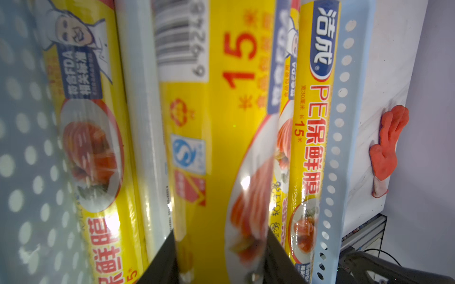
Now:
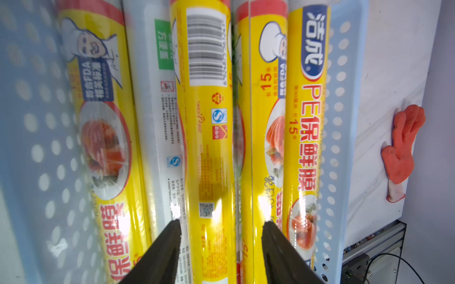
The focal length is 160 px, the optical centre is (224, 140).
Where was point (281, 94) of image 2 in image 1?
[292, 94]
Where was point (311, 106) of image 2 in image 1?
[319, 107]
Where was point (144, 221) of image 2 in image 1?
[138, 232]
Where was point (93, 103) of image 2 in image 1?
[77, 101]
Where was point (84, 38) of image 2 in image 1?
[65, 22]
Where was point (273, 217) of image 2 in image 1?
[279, 224]
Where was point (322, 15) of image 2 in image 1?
[333, 12]
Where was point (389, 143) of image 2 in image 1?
[376, 142]
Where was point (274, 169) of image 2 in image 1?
[282, 174]
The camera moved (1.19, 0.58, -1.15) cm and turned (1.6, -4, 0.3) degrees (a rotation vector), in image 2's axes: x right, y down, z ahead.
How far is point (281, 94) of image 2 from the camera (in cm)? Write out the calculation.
In image 1: (292, 94)
Lens distortion: small
Corrected for the turn = (292, 94) rotated by (-1.6, 4, -0.3) degrees = (305, 97)
Shift in x = 305 − 281 = 24 px
Pixels from centre = 305 − 224 = 81 px
Depth = (focal length × move right − pixels from centre × move ahead) / shift = (160 × 1.19 − 81 × (-1.15)) / 24 = (190.4 − (-93.15)) / 24 = 283.55 / 24 = 11.8 cm
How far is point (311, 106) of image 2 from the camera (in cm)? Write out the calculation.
In image 1: (319, 107)
Lens distortion: small
Corrected for the turn = (319, 107) rotated by (-1.6, 4, -0.3) degrees = (334, 110)
Shift in x = 334 − 311 = 23 px
Pixels from centre = 334 − 224 = 110 px
Depth = (focal length × move right − pixels from centre × move ahead) / shift = (160 × 1.19 − 110 × (-1.15)) / 23 = (190.4 − (-126.5)) / 23 = 316.9 / 23 = 13.8 cm
